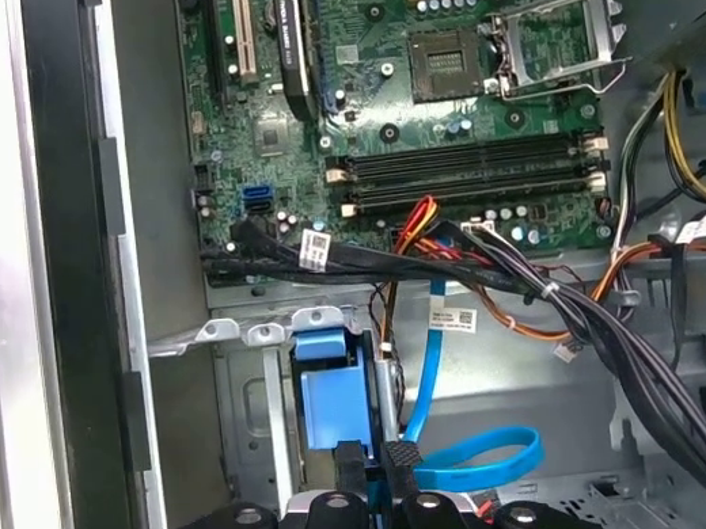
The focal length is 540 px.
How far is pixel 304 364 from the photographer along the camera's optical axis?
0.602 feet

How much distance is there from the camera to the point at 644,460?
321mm

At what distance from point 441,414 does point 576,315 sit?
4.76 inches

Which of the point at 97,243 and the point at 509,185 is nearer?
the point at 97,243

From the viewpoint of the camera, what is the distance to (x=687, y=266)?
246 millimetres

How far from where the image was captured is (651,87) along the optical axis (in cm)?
32.9

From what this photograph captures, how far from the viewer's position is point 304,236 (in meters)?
0.246

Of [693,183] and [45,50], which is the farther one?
[693,183]

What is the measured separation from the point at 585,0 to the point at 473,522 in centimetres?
29.9

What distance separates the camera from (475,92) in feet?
1.051

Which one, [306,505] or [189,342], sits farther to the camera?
[189,342]

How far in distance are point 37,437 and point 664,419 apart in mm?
355

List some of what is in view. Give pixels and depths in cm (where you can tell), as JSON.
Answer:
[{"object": "blue carrier", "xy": [326, 383], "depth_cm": 18.1}, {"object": "blue wire", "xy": [433, 362]}]

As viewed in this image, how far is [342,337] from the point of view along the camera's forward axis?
0.181m

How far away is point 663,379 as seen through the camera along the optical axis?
23.1 cm

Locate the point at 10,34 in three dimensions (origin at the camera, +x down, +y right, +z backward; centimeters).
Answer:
(-15.2, -22.6, -34.4)

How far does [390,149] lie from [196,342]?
185 mm

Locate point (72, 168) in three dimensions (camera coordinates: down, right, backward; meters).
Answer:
(-0.030, -0.088, -0.166)
